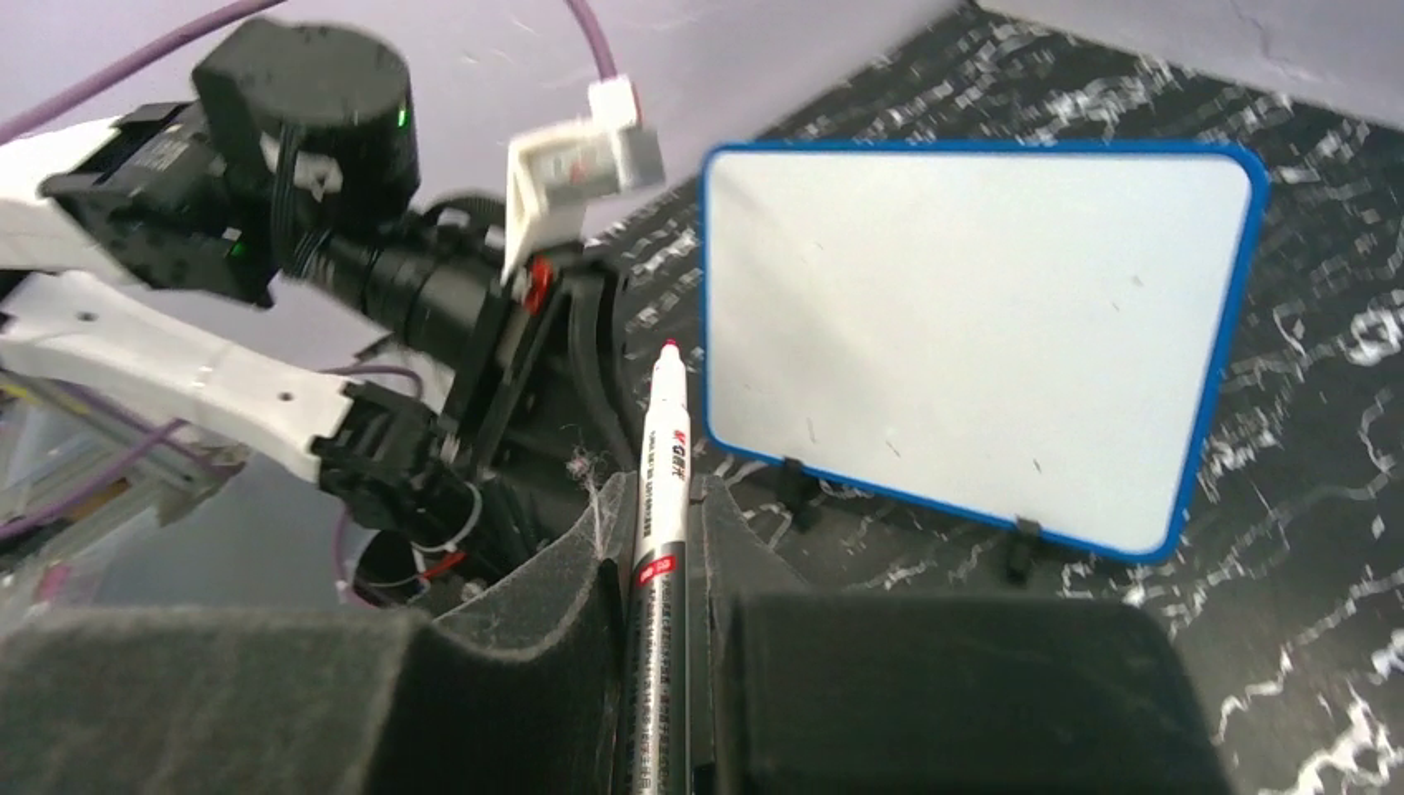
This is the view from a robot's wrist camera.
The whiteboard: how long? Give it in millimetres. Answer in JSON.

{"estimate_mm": 297}

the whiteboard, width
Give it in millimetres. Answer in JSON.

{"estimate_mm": 208}

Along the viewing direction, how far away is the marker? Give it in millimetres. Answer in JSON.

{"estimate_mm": 152}

